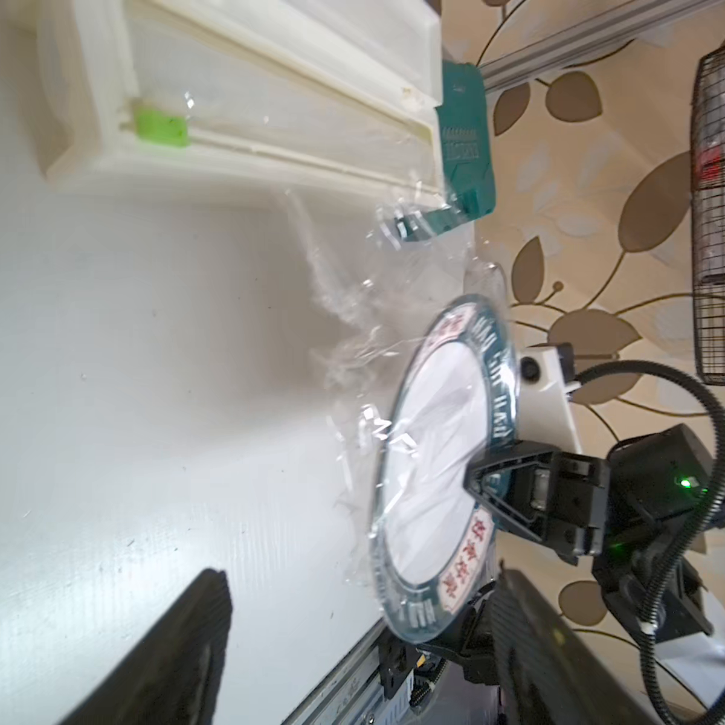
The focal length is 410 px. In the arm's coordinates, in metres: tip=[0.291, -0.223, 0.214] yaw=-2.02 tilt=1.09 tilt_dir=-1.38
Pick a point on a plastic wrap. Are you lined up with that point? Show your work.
Plastic wrap: at (423, 368)
Going straight down, the gripper lands at: (35, 489)
Offset right in the picture ≈ 0.105 m
Offset up in the picture ≈ 0.055 m
Picture right, in the arm's axes = (cos(yaw), sin(yaw)) = (cos(-2.02), sin(-2.02)) = (-0.434, -0.901)
Picture up, in the arm's axes = (-sin(yaw), cos(yaw)) = (0.901, -0.434)
Move = offset right · picture right + offset up · picture up = 0.105 · (-0.434, -0.901) + 0.055 · (0.901, -0.434) = (0.004, -0.118) m
Target = tip + move = (0.291, -0.223) + (0.004, -0.118) = (0.295, -0.341) m
Distance to move = √(0.004² + (-0.118)²) = 0.118 m
Lined up (within 0.02 m)? 0.118 ≥ 0.02, so no
